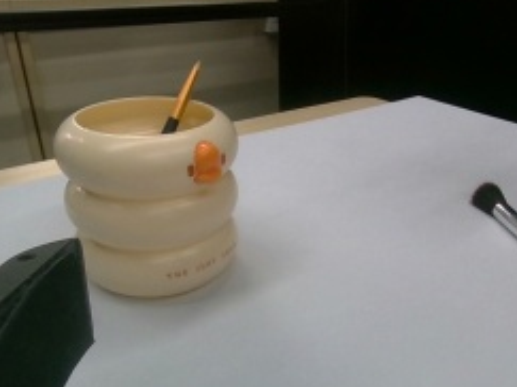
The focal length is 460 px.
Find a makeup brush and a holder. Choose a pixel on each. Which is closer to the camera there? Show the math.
Makeup brush: pixel (505, 217), depth ≈ 35.8 cm
Holder: pixel (145, 194), depth ≈ 23.7 cm
Compare the depths: 23.7 < 35.8
Closer: holder
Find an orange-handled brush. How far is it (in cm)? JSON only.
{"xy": [181, 96], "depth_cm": 29.0}
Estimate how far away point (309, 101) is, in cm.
154.0
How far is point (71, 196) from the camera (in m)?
0.258
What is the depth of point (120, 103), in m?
0.291
